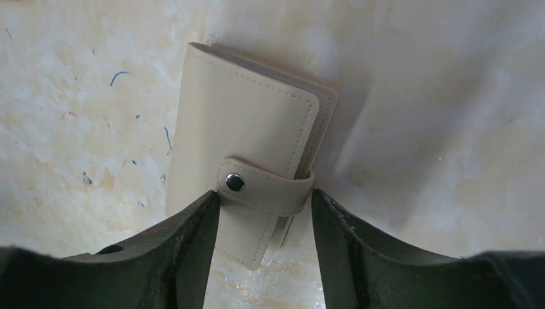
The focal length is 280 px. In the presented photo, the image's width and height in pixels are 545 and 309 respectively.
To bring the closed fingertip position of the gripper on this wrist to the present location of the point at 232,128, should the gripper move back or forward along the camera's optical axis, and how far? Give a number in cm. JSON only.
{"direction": "back", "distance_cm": 2.0}

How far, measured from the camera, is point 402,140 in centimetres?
12.7

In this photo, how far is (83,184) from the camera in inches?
8.96

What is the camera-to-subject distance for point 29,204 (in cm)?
27.2

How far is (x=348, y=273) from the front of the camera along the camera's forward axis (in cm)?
8.3

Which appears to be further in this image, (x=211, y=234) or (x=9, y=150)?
(x=9, y=150)

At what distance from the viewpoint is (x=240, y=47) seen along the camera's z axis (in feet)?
0.460

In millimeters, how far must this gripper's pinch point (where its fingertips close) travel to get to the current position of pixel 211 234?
36

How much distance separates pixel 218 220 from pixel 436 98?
115 mm

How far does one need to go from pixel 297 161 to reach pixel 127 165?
0.460 feet

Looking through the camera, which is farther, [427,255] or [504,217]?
[504,217]

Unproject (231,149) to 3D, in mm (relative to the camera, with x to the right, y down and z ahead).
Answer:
(-20, -3, 133)

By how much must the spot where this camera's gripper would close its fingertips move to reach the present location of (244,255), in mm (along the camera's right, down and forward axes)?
(-12, 34, 5)

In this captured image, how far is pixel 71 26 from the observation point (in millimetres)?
177

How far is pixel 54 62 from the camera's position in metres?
0.193

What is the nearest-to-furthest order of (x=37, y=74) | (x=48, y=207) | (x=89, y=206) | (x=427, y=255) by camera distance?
(x=427, y=255) → (x=37, y=74) → (x=89, y=206) → (x=48, y=207)

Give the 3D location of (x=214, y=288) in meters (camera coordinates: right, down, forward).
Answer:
(-0.044, 0.100, 0.210)

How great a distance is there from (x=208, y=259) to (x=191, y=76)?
84 millimetres

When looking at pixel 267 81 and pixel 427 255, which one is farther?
pixel 267 81

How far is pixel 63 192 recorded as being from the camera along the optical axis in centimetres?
24.3

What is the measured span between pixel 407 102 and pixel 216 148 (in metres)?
0.090

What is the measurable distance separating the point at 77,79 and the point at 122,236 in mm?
128

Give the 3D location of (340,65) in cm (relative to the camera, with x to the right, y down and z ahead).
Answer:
(3.1, -4.1, 12.6)

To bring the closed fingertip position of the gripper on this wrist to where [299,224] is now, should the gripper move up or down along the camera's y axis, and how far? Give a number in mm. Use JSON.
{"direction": "down", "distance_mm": 19}

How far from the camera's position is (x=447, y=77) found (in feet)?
0.369

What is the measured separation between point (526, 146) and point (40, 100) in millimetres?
302

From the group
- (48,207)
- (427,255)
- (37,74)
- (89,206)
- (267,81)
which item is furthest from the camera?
(48,207)
